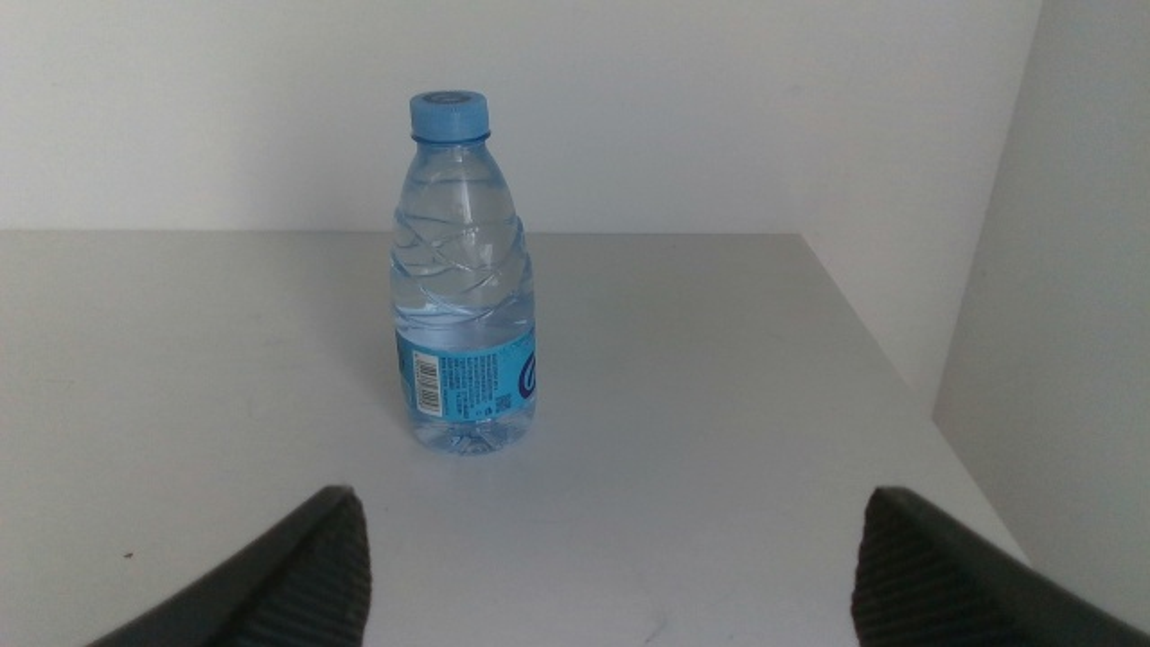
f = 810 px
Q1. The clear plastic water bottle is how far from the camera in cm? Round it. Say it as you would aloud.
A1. Thirty-six centimetres.

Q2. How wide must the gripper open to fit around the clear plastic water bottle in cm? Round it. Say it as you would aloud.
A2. Six centimetres.

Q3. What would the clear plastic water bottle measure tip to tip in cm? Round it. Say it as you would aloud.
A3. Seventeen centimetres.

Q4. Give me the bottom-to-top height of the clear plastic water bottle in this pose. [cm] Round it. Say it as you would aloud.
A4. Seventeen centimetres.

